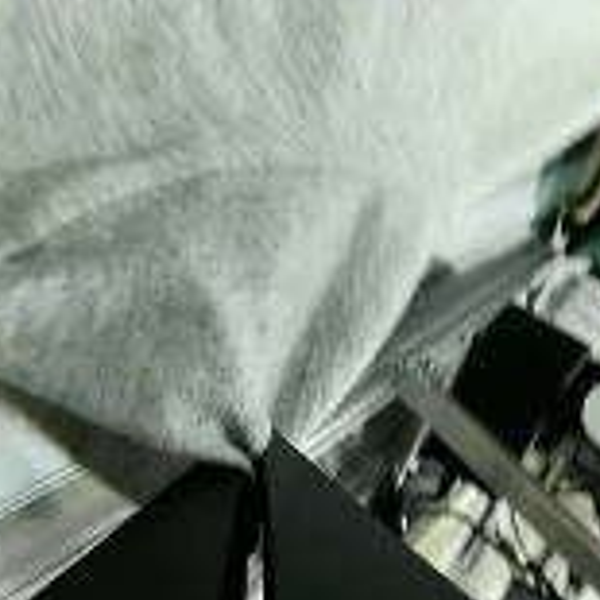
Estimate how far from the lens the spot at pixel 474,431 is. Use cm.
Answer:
Approx. 54.6 centimeters.
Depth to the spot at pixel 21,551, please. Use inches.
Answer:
Approx. 12.5 inches.
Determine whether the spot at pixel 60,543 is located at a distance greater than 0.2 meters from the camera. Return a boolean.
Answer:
True
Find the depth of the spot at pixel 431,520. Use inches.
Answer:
Approx. 35.9 inches.
